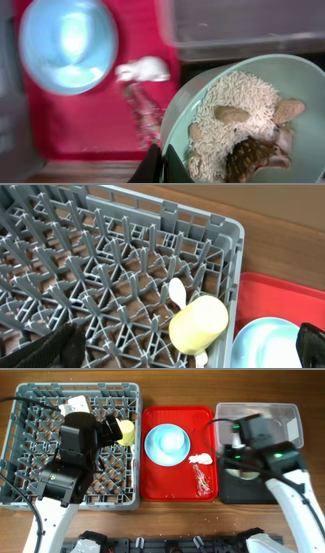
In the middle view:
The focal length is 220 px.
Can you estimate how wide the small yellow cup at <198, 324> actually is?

About 0.061 meters.

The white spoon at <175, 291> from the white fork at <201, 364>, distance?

I'd say 0.128 meters.

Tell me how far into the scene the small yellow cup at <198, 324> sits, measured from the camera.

0.304 meters or so.

